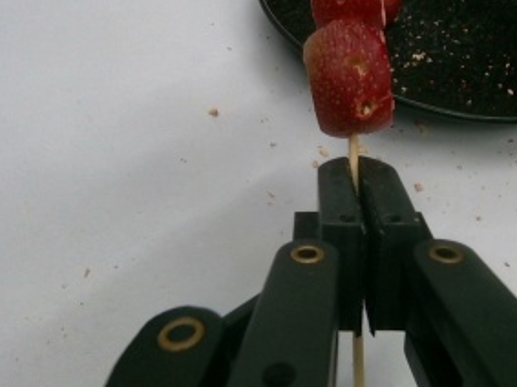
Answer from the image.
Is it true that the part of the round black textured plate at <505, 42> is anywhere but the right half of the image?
No

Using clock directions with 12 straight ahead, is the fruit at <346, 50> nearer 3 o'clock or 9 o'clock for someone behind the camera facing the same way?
3 o'clock

